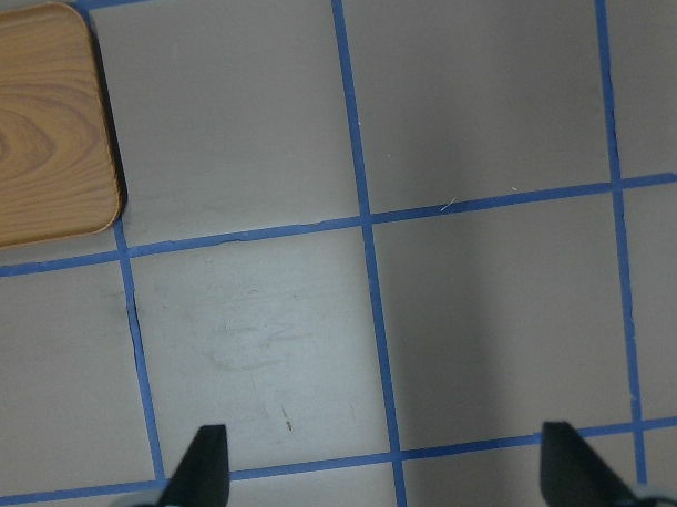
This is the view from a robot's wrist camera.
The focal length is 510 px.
Depth reading at the point at (520, 343)?
[A] 502 millimeters
[B] 1349 millimeters
[C] 306 millimeters
[D] 823 millimeters
=> A
Quick one: depth of the point at (147, 361)?
[A] 961 millimeters
[B] 3321 millimeters
[C] 1786 millimeters
[D] 517 millimeters
=> D
Distance from the point at (582, 31) to the point at (147, 361)?
[A] 319 millimeters
[B] 527 millimeters
=> B
Depth to the point at (249, 99), please.
[A] 490 millimeters
[B] 294 millimeters
=> A
